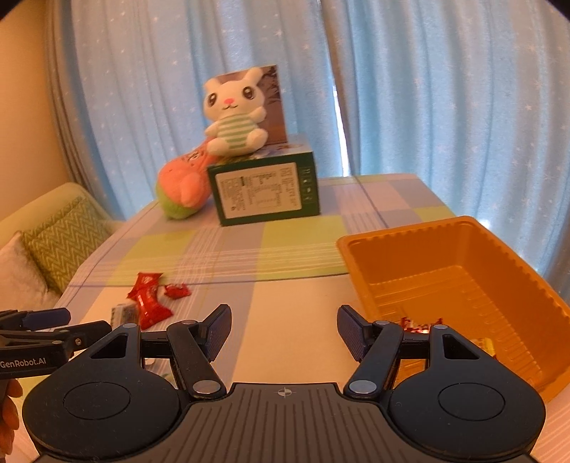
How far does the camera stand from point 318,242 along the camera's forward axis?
17.04 inches

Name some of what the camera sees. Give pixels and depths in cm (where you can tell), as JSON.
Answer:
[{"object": "red packets", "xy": [147, 301], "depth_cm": 32.4}, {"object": "tray", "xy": [445, 284], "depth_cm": 30.3}, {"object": "red packet", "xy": [416, 324]}]

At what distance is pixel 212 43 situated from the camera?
0.661m

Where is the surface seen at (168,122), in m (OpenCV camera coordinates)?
(-0.416, -0.449, 0.831)

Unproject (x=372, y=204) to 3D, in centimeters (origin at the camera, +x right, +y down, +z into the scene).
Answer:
(18.0, -8.4, 51.9)

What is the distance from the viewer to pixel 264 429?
0.044 metres

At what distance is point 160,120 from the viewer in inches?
33.20

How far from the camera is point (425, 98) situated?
555 millimetres

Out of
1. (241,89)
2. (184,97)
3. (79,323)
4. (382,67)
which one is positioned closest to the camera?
(79,323)

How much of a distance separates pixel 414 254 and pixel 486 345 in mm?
155

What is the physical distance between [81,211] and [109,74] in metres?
0.649

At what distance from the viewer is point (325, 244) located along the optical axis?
42.5 centimetres

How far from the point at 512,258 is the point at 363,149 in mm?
566

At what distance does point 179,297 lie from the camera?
365mm

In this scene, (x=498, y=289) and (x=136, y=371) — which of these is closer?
(x=136, y=371)

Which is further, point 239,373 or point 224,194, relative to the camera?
point 224,194

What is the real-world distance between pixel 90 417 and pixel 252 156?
1.603ft

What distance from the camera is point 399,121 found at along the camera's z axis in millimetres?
639
